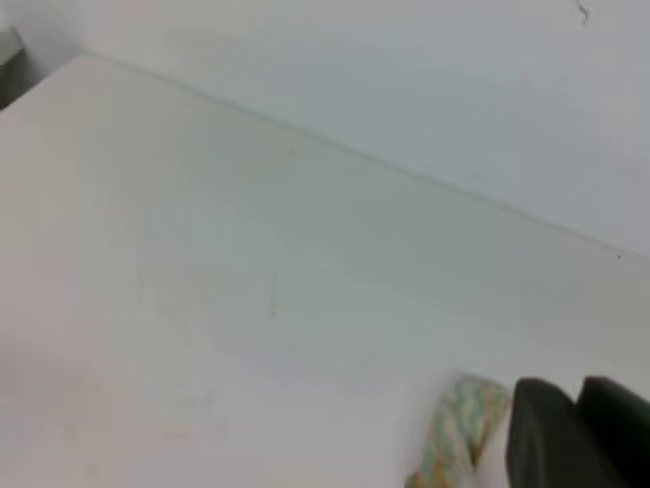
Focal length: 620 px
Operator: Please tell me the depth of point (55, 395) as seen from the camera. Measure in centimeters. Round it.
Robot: 45 cm
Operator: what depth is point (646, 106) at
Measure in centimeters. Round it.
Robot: 51 cm
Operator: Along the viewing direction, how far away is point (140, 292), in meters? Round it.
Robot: 0.51 m
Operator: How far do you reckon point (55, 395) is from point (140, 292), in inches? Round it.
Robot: 4 in
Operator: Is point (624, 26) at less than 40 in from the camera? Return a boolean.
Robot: True
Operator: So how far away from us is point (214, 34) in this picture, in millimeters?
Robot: 643 mm
